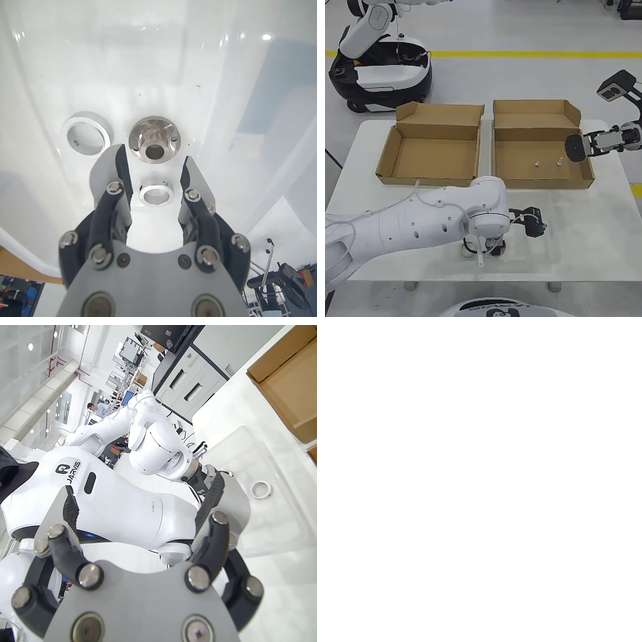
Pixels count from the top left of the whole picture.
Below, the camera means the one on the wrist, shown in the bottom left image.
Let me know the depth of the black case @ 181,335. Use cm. approx. 73.3 cm
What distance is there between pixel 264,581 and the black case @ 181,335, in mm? approx. 1113 mm
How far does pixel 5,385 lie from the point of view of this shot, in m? approx. 3.339 m
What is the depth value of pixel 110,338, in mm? approx. 3976 mm
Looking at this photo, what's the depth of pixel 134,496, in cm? approx. 47.4 cm
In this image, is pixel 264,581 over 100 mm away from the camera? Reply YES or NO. YES
